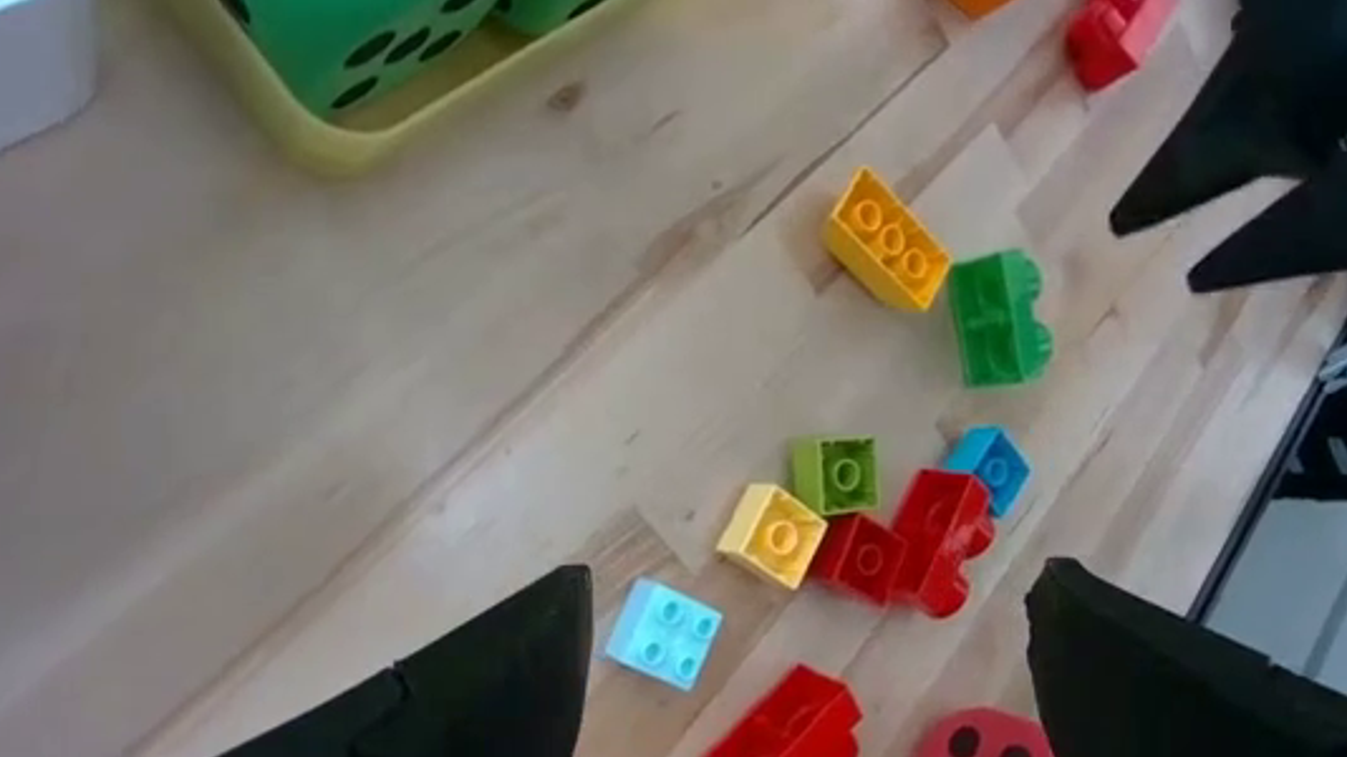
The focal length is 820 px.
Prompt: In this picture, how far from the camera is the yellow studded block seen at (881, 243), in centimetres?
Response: 35.5 cm or so.

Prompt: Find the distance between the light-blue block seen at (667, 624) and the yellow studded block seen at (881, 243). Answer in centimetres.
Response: ~18.6 cm

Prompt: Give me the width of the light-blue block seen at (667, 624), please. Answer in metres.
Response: About 0.036 m across.

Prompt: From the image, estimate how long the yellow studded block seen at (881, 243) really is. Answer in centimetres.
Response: Roughly 6.3 cm at its longest.

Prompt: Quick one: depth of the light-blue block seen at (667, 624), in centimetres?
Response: The light-blue block seen at (667, 624) sits about 30.3 cm away.

